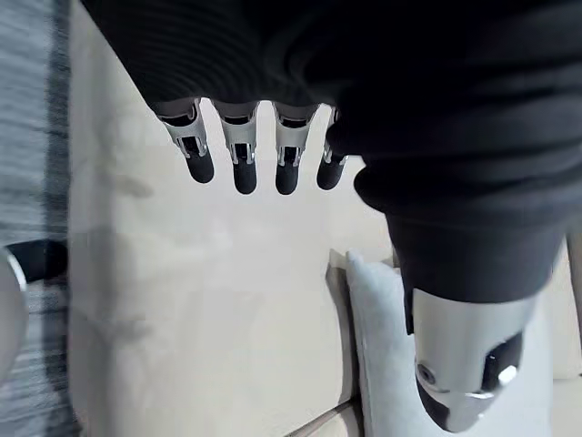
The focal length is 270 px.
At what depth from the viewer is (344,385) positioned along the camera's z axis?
38.2 centimetres

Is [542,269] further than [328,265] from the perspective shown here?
No

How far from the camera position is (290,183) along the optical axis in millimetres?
176

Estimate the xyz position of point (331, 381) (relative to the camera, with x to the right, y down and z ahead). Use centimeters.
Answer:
(4.5, 20.7, 36.9)

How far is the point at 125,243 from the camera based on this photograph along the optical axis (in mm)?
257

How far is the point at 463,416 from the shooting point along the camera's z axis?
3.54 inches

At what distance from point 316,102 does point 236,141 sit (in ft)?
0.246

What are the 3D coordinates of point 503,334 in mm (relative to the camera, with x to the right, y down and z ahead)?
(54, 28, 73)

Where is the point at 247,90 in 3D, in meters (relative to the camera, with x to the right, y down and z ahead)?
(-0.015, -0.041, 0.082)

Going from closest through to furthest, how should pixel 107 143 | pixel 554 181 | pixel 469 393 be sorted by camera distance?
pixel 554 181
pixel 469 393
pixel 107 143

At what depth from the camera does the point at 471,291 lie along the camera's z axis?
0.061 meters

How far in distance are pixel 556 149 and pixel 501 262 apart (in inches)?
0.95

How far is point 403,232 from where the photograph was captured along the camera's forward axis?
0.206ft

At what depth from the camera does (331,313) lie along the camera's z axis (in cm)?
38.5

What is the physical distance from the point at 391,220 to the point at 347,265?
36.2 cm

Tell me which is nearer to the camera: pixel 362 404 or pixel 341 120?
pixel 341 120

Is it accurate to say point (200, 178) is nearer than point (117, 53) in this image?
No

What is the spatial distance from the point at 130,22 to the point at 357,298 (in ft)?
1.332

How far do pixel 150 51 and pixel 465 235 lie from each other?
8.6 cm

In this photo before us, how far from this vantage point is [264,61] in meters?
0.068

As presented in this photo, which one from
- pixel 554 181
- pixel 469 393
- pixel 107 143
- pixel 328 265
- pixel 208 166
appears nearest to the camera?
pixel 554 181

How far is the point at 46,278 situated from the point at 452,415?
2.237 ft

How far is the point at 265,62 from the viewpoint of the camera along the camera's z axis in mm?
69
